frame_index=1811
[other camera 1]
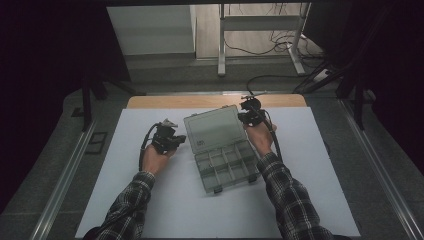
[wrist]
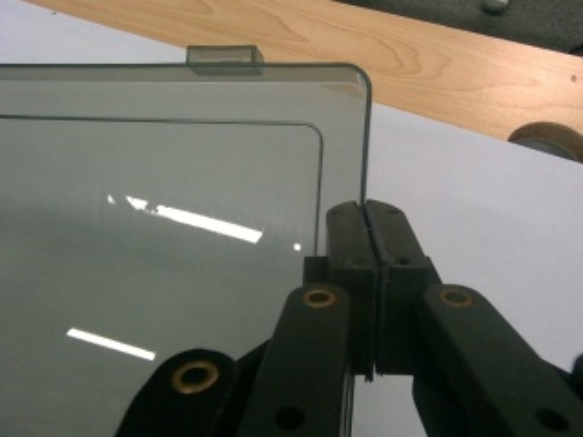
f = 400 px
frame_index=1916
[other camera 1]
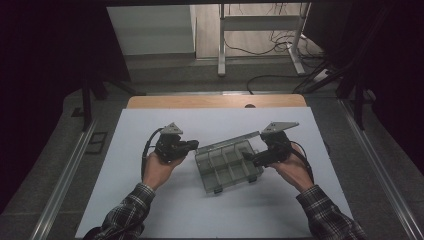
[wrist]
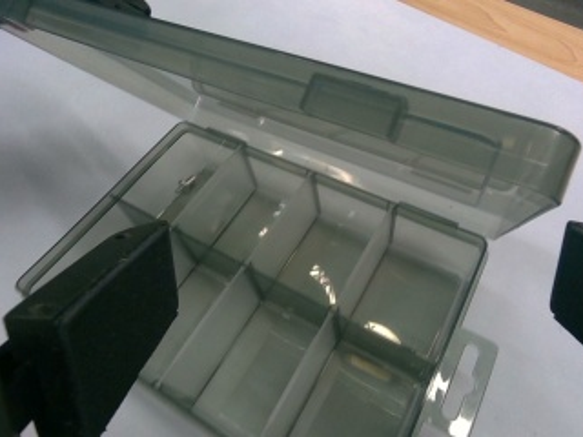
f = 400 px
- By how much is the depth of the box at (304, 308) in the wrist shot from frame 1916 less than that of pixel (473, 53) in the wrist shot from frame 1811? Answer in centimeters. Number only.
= 4.7
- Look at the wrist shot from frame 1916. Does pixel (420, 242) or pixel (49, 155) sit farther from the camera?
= pixel (49, 155)
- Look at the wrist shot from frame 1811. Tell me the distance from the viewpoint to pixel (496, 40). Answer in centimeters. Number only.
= 25.4
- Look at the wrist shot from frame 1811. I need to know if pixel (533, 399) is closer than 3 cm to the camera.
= No
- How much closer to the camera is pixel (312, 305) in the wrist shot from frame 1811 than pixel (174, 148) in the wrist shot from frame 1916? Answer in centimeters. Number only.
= 17.6
